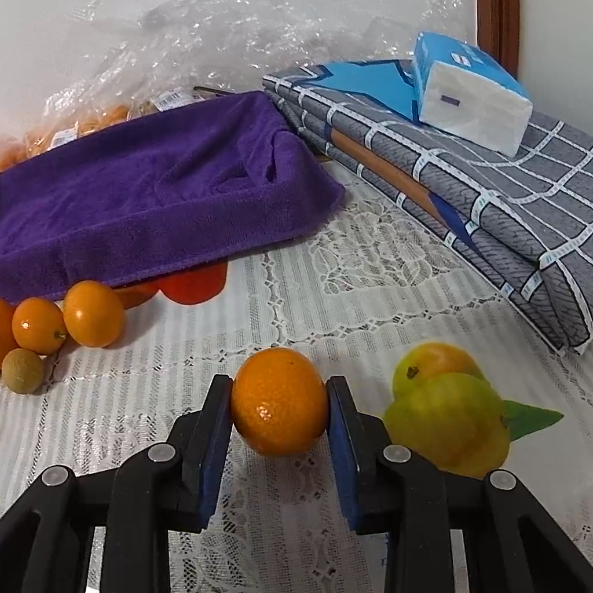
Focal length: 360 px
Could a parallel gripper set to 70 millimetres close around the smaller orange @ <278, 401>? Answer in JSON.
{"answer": true}
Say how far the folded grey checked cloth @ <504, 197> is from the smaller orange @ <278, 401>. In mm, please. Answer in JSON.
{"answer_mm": 149}
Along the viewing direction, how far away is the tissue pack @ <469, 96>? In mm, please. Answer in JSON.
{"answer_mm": 206}
